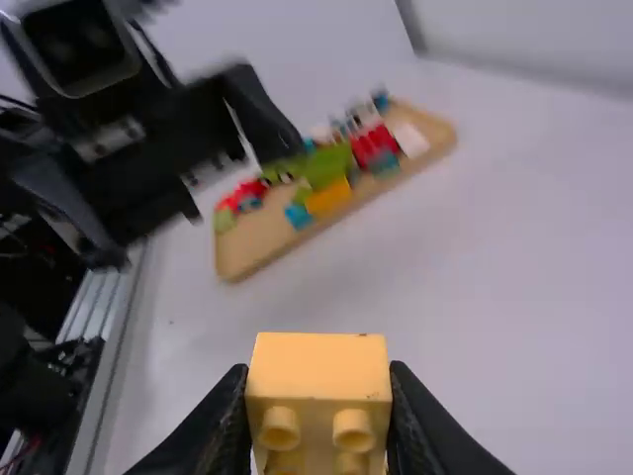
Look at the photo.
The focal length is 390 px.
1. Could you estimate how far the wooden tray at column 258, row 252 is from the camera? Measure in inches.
21.6 in.
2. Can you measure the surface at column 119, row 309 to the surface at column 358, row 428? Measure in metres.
~0.583 m
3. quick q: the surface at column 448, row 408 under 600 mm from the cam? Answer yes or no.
yes
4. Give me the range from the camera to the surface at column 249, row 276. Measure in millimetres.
521 mm from the camera.
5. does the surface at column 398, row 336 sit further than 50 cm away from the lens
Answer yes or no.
no
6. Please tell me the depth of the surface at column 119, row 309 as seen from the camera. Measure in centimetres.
Approximately 57.2 cm.
